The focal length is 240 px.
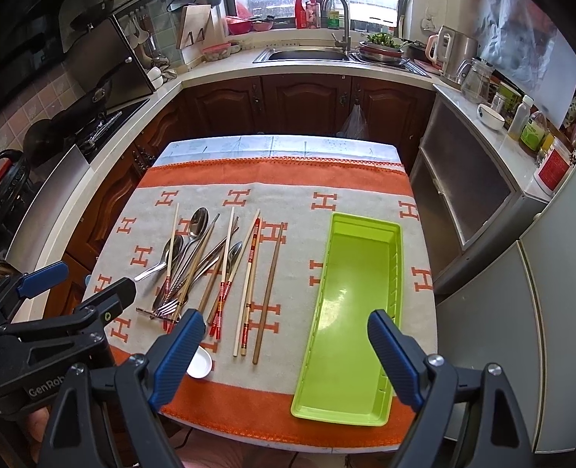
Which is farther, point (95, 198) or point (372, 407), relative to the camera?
point (95, 198)

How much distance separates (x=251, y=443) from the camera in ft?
0.720

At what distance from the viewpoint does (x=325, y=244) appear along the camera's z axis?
389 mm

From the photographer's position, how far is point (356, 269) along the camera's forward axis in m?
0.356

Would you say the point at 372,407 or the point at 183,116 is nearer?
the point at 372,407

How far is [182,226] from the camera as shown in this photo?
0.430 m

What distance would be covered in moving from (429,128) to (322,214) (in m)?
0.811

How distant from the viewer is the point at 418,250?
371 millimetres

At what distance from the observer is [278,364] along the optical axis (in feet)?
0.928

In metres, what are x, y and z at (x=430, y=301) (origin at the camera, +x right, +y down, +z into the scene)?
(0.232, 0.106, 0.316)

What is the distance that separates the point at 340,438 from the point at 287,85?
106.9 centimetres

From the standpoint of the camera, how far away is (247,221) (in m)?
0.425

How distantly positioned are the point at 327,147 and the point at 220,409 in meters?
0.584

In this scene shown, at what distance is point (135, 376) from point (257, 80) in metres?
1.004

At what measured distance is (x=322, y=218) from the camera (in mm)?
420

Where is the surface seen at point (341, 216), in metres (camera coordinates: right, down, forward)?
(0.085, -0.029, 0.367)

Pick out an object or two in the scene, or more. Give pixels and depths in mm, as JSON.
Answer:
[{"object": "long lime-green plastic tray", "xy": [395, 274], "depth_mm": 323}]

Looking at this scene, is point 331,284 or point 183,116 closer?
point 331,284
